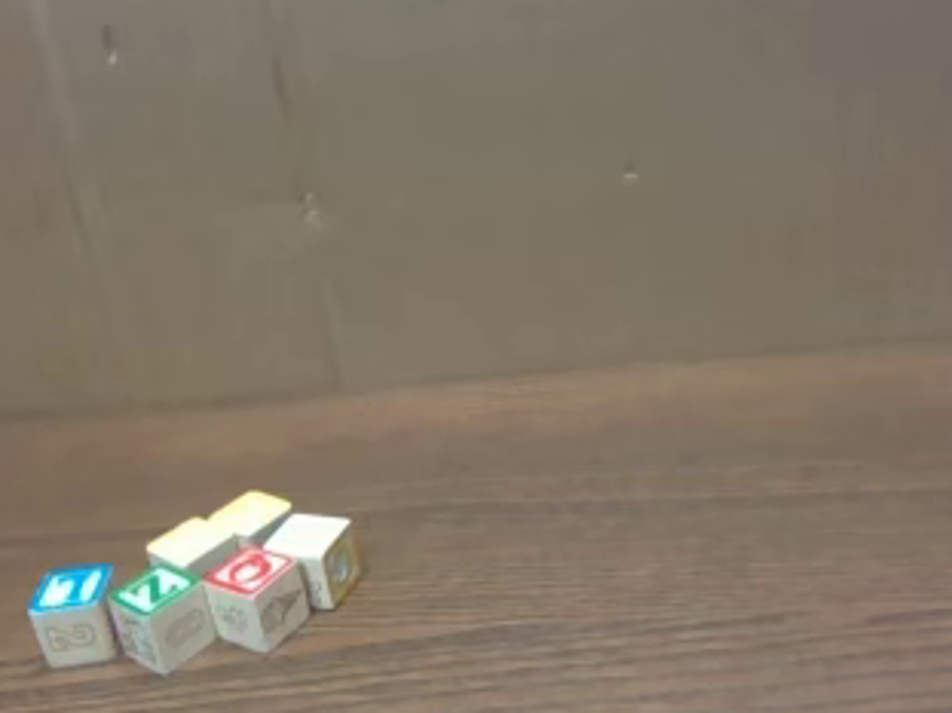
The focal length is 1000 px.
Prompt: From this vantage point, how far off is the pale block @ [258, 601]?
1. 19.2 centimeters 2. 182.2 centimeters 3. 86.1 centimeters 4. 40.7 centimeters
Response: 4. 40.7 centimeters

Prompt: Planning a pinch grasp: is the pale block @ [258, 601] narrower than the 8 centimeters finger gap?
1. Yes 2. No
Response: 1. Yes

